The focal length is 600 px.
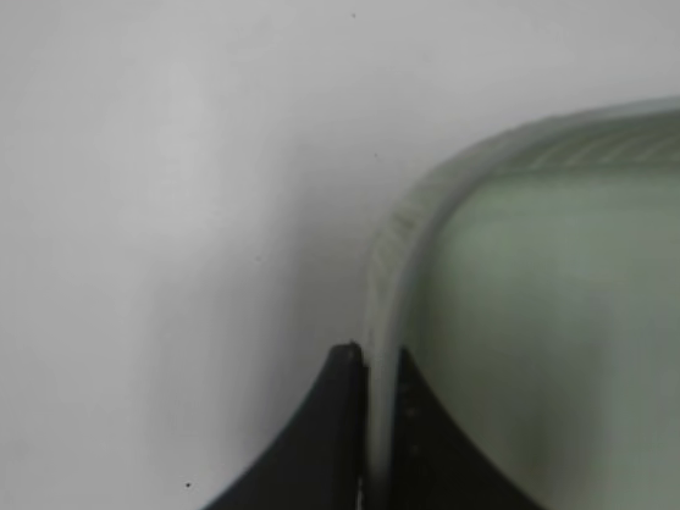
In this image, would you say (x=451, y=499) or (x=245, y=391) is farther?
(x=245, y=391)

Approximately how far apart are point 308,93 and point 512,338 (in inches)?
4.64

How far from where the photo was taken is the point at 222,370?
0.800 ft

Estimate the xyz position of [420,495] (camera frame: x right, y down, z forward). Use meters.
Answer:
(0.009, 0.028, 0.071)

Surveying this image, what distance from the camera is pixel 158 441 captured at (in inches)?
9.62

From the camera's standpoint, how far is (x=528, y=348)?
0.197 m

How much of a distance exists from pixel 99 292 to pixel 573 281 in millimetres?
171

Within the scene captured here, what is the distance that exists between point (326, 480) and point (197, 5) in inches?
7.63

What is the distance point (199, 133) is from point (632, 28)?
178 mm

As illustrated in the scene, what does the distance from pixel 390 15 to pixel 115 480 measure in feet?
0.692

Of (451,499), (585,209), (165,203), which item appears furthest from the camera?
(165,203)

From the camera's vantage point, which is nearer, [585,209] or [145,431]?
[585,209]

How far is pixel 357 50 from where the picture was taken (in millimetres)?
230

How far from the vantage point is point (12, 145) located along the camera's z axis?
0.219 metres

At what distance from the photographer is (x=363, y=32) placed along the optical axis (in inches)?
8.99

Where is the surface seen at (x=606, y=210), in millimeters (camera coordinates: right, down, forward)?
(87, -15, 196)

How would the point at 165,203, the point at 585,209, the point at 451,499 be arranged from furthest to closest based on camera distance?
the point at 165,203, the point at 585,209, the point at 451,499

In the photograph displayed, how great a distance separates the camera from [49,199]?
22.4 cm

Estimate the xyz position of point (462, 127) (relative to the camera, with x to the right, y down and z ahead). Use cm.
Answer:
(4.9, -5.1, 23.9)

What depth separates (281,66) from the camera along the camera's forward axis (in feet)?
0.745

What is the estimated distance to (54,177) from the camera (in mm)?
223

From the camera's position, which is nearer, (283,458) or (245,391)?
(283,458)

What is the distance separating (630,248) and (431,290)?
0.224 ft
